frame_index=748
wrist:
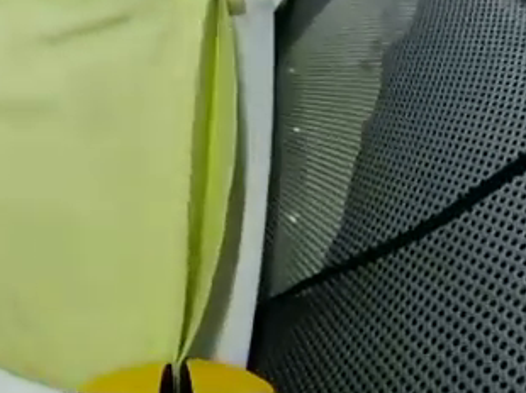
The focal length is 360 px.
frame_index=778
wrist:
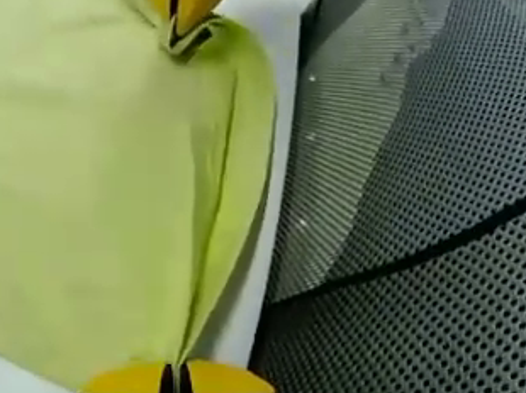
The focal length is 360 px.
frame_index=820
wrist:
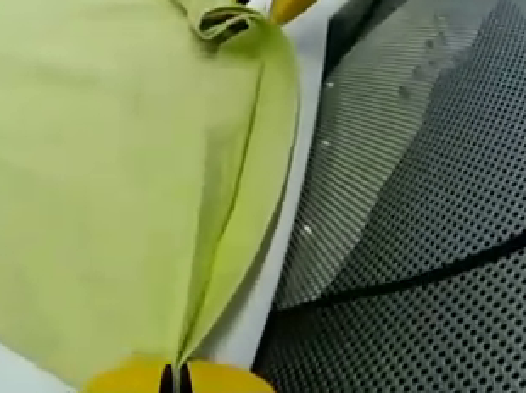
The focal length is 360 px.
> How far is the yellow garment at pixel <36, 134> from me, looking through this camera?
Roughly 15 cm.
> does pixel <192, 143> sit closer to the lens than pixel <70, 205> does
No.
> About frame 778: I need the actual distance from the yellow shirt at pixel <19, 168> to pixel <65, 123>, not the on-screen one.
Roughly 4 cm.
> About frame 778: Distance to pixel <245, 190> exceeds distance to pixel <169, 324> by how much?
Roughly 4 cm.
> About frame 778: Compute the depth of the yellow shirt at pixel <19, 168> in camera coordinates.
Roughly 15 cm.
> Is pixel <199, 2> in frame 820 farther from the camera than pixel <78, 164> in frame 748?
Yes.
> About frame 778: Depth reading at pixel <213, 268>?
Roughly 15 cm.
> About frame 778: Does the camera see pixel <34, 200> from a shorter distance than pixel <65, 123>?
Yes.
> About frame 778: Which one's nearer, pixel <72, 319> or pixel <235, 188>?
Pixel <72, 319>.
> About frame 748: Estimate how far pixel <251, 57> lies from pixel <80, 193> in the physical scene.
Roughly 17 cm.
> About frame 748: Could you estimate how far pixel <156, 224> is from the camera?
Roughly 15 cm.
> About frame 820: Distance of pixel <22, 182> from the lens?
Roughly 14 cm.
